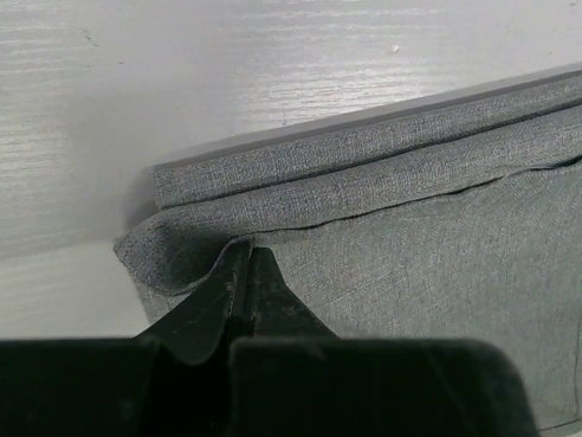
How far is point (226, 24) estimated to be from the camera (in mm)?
127

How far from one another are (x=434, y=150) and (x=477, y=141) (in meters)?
0.016

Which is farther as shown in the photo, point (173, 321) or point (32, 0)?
point (32, 0)

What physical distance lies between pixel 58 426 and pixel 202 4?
0.387 feet

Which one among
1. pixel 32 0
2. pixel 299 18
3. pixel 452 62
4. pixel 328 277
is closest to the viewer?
pixel 32 0

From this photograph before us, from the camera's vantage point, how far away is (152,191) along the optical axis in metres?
0.148

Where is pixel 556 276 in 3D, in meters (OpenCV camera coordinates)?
(0.133, 0.029, 0.239)

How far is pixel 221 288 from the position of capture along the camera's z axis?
4.05 inches

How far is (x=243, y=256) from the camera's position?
12.9cm

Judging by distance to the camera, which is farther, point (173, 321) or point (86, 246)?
point (86, 246)

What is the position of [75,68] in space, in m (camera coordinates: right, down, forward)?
(-0.059, -0.041, 0.121)

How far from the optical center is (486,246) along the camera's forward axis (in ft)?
0.683

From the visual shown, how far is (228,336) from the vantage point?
0.259 feet

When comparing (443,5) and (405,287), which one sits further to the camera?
(405,287)

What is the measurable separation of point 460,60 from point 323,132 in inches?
2.07

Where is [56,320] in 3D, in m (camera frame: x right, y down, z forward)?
(-0.085, 0.037, 0.164)

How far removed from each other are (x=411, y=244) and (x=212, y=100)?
10.1 centimetres

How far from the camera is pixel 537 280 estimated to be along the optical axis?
23.5cm

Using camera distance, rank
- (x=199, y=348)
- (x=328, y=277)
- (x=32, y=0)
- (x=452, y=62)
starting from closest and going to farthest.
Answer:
(x=199, y=348)
(x=32, y=0)
(x=452, y=62)
(x=328, y=277)

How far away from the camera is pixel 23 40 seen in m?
0.114

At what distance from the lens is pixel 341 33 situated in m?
0.139

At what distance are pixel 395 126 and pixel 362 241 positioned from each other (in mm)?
48

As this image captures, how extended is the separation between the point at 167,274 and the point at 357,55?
0.093 m
